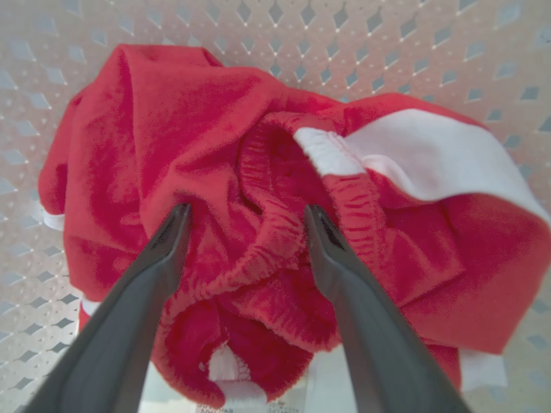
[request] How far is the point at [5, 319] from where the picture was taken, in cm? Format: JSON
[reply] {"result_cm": 16.4}
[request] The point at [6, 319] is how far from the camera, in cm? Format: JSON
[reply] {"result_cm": 16.4}
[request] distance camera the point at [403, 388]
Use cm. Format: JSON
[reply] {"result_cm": 5.7}
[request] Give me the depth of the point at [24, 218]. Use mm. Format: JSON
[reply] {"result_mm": 170}
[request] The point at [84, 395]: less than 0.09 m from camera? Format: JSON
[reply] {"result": true}
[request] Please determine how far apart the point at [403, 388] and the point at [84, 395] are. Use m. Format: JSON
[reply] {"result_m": 0.060}
